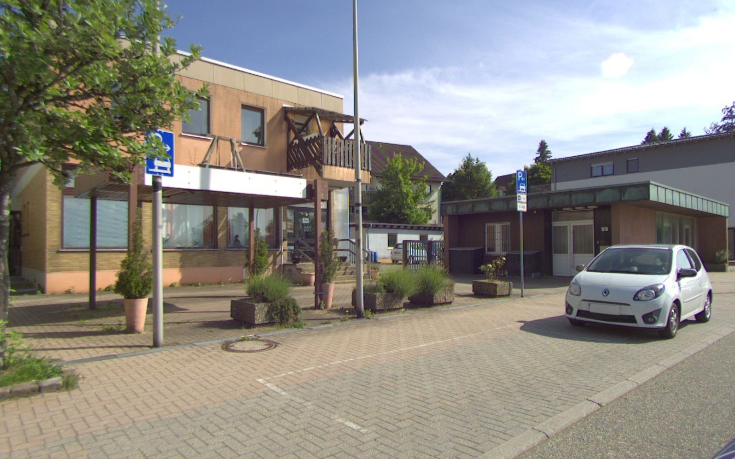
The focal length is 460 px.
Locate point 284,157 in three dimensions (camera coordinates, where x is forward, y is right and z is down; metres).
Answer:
(17.71, -3.24, -2.69)

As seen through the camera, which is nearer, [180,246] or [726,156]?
[180,246]

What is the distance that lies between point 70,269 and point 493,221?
17.2 meters

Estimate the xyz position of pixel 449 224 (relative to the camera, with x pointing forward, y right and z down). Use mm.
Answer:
(22769, 4032, -242)

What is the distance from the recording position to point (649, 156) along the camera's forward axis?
37622 millimetres

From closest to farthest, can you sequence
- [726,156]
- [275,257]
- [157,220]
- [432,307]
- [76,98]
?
[76,98] → [432,307] → [157,220] → [275,257] → [726,156]

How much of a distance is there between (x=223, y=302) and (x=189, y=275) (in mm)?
4835

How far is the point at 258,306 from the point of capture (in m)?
7.67

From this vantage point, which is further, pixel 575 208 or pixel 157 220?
pixel 575 208

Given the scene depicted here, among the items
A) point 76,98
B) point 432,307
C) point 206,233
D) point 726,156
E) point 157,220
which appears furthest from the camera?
point 726,156

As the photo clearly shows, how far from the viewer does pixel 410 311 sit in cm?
961

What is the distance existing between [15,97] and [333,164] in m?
12.9

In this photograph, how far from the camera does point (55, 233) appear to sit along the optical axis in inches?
497

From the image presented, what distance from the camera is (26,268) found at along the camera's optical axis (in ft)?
53.5

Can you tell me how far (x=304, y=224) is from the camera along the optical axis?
21.2 metres

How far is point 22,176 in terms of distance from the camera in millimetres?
4376

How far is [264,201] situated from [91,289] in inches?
161

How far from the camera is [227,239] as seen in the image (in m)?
16.2

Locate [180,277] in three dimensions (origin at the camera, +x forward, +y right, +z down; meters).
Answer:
(14.92, -6.20, 1.53)

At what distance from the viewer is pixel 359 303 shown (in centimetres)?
882

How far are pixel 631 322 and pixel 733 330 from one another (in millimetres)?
2166

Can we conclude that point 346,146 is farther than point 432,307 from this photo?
Yes

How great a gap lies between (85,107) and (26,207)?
1515cm
